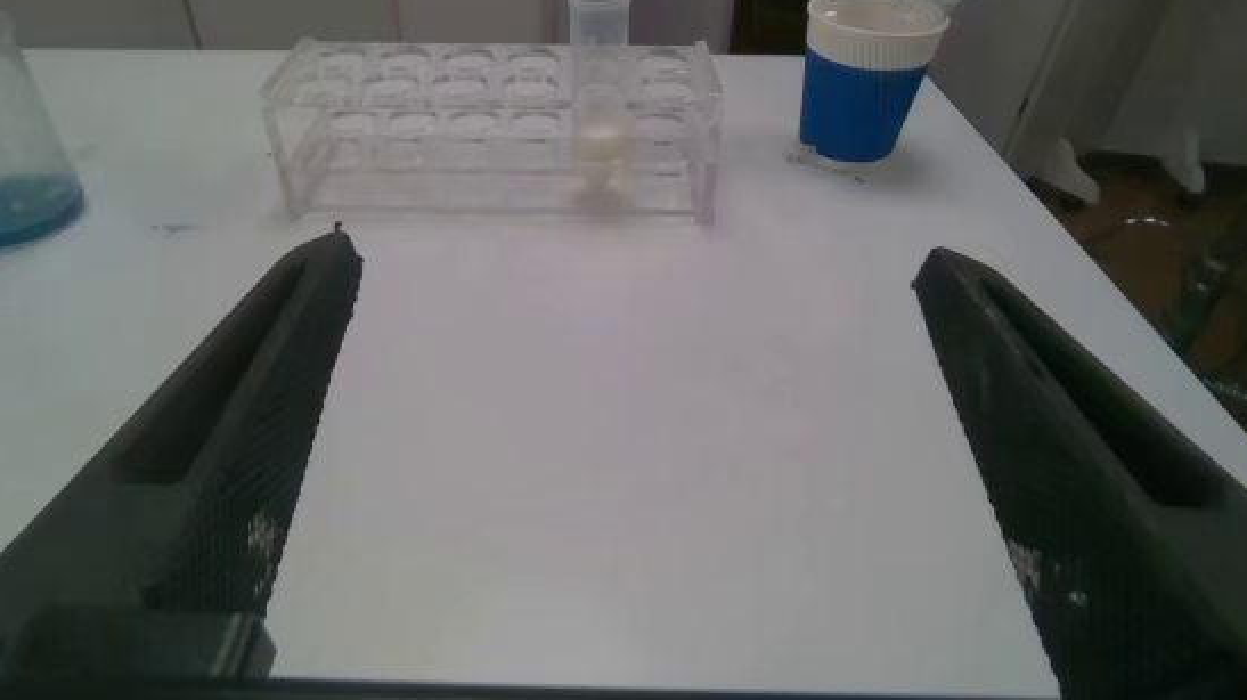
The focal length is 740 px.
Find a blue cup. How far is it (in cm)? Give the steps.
Pixel: (878, 28)
Edge pixels: (805, 75), (919, 83)
Apparent span = sqrt((919 - 805)**2 + (83 - 75)**2) = 114 px
True span ~ 6.3 cm
Depth = focal length * true span / apparent span = 740 * 6.3 / 114 = 40.9 cm
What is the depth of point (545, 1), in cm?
107.9
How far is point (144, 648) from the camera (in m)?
0.061
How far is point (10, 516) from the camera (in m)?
0.268
